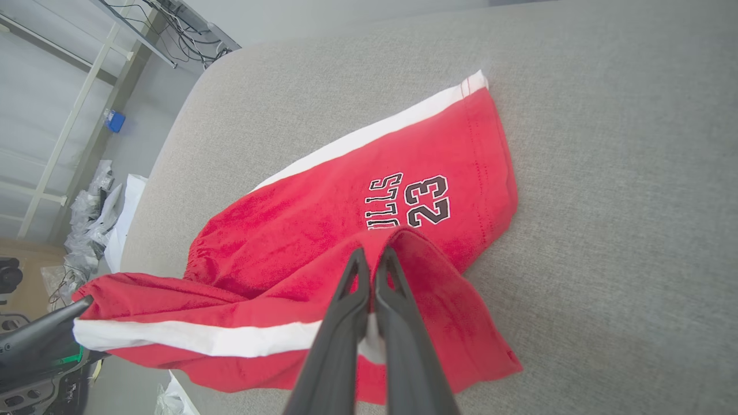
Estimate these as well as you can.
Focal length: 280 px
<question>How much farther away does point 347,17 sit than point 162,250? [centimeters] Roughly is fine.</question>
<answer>24 cm</answer>
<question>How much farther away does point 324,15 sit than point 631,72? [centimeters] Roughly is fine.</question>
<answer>48 cm</answer>
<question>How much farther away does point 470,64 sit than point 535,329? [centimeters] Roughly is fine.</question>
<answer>9 cm</answer>
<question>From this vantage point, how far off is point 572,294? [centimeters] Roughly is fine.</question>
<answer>15 cm</answer>
